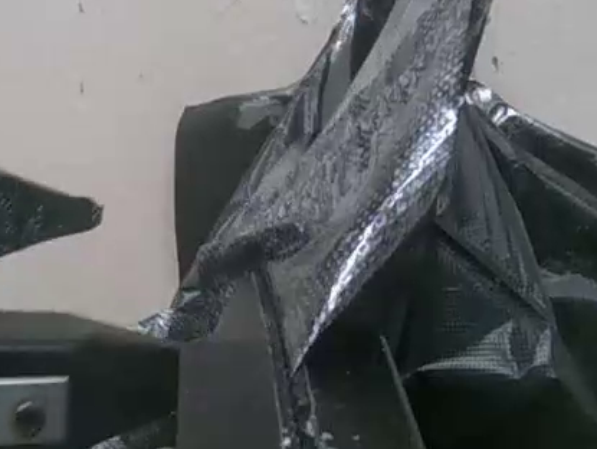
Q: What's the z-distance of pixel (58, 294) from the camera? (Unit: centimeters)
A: Approx. 50.9 cm
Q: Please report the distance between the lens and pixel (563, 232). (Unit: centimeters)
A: Approx. 33.1 cm
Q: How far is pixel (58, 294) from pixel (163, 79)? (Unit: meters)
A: Approx. 0.151 m
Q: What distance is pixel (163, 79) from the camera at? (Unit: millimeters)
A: Approx. 463 mm
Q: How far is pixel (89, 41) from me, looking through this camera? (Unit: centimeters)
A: Approx. 48.9 cm
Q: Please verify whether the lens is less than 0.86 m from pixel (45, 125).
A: Yes
